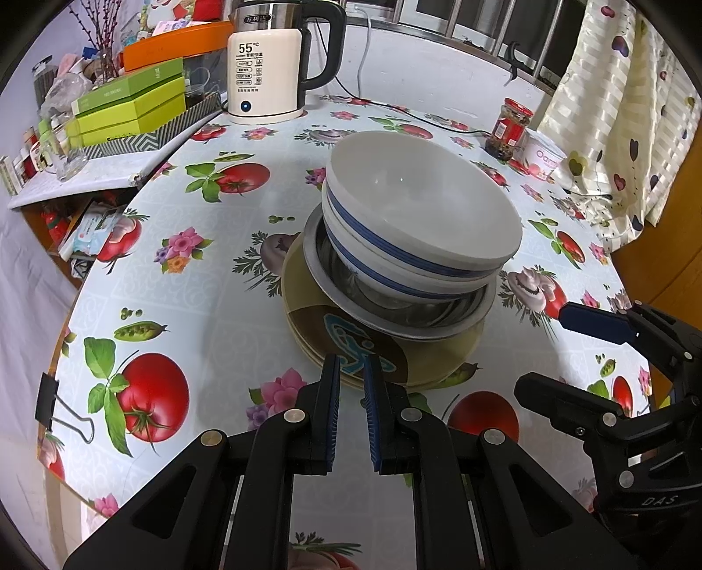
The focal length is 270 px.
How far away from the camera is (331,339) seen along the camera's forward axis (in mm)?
158

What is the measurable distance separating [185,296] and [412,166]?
195 millimetres

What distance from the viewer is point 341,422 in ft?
0.53

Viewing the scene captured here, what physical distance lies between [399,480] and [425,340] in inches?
3.79

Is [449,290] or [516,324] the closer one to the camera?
[449,290]

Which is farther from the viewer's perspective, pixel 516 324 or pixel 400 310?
pixel 516 324

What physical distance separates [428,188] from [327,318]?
4.08 inches

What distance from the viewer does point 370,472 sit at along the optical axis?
0.471 feet

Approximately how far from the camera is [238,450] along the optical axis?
0.07 m

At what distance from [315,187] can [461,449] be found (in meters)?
0.28

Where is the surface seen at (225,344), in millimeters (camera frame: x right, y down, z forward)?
(-88, 36, 177)

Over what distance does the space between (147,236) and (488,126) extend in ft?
2.80

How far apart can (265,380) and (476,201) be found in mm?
178

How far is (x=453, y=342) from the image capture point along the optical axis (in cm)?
16.6

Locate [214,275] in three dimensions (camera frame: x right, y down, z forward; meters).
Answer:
(-0.112, -0.016, 0.206)

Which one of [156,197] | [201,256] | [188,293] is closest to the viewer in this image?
[188,293]

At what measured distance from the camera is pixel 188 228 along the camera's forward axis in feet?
0.75

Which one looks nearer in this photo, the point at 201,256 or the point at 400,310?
the point at 400,310

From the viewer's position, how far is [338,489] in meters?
0.14

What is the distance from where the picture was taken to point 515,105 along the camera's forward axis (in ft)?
1.14

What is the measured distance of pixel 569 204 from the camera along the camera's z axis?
422 millimetres

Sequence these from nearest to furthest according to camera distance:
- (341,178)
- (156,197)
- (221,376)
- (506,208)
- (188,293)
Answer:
(341,178) < (506,208) < (221,376) < (188,293) < (156,197)

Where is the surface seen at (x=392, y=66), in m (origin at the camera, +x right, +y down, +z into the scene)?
(0.114, -0.595, 0.509)
